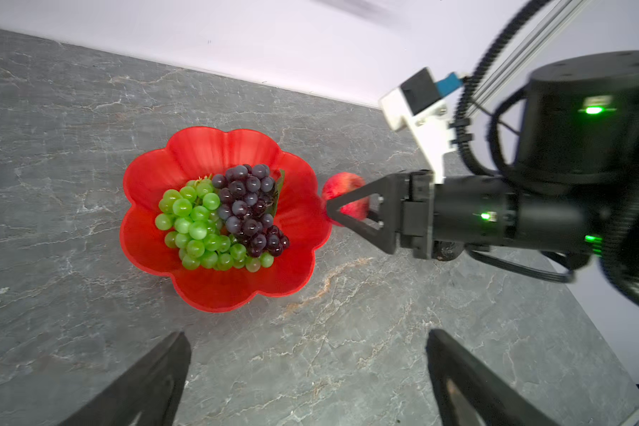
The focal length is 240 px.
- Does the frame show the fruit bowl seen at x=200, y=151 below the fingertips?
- No.
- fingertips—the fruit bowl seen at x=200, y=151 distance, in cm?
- 32.3 cm.
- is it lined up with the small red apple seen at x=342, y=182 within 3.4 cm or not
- No.
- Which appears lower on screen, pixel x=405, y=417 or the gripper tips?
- Pixel x=405, y=417.
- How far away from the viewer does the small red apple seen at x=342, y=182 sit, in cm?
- 25.7 cm.
